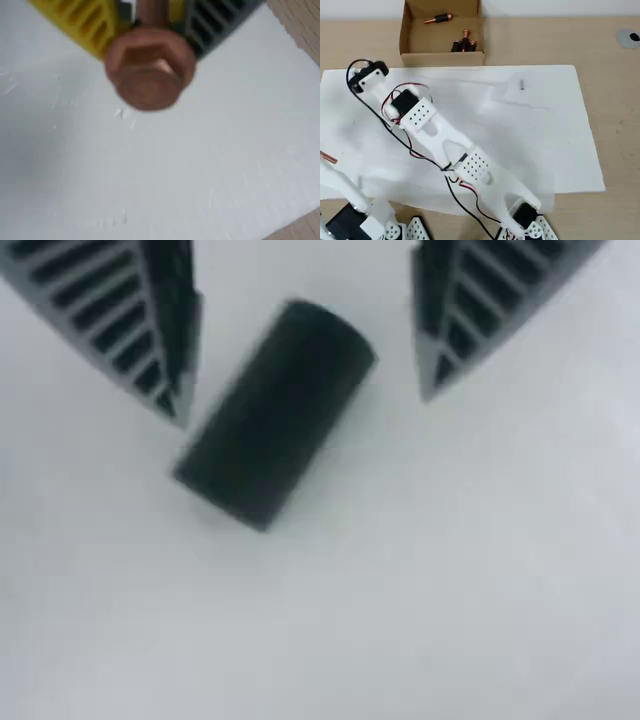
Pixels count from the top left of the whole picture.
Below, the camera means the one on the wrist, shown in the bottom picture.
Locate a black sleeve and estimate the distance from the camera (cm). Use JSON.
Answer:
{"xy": [265, 431], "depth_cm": 13.2}

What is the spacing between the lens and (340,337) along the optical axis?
5.15 inches

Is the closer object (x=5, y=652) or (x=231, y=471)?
(x=231, y=471)

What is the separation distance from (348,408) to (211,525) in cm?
6.6

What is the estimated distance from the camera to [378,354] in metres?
0.151

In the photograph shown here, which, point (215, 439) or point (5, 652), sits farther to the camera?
point (5, 652)

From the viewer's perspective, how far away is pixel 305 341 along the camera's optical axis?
0.130 m

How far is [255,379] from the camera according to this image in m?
0.133

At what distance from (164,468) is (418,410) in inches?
3.69

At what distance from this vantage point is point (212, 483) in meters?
0.133

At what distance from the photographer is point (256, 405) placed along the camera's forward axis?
132mm

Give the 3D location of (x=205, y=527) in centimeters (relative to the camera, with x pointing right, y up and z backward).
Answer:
(-4.6, -1.7, -16.6)

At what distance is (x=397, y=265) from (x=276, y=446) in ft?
0.238

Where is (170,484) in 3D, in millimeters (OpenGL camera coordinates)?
(-59, -2, -166)

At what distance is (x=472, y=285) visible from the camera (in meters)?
0.077

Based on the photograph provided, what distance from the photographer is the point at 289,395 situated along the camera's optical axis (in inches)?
5.18

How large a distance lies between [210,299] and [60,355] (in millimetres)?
62
